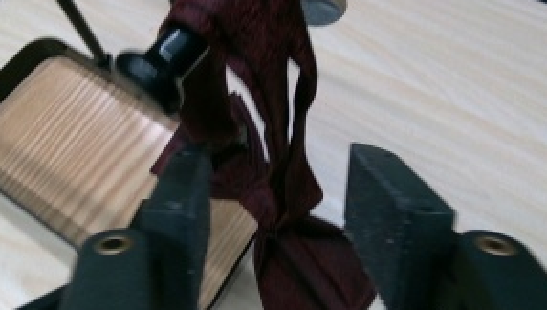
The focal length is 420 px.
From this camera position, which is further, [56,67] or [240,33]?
[56,67]

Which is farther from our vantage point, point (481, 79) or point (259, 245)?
point (481, 79)

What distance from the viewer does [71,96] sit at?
0.277 metres

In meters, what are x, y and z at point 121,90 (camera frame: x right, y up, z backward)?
(-0.105, 0.044, -0.280)

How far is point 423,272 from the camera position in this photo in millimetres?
77

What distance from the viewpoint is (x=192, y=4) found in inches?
2.43

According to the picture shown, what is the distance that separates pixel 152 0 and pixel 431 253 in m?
0.315

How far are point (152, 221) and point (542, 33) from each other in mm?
348

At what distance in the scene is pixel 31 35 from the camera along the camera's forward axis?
0.310 metres

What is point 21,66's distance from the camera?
27.3cm

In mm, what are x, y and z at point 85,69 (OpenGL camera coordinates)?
(-134, 60, -285)

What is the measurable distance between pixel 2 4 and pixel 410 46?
324 millimetres

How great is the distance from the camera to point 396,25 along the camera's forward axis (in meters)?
0.321

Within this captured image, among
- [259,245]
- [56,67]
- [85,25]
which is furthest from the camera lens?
[56,67]

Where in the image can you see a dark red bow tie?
(261, 113)

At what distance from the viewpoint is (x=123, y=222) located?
0.243 m

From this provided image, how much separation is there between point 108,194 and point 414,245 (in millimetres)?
216

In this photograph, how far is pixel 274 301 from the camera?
167mm
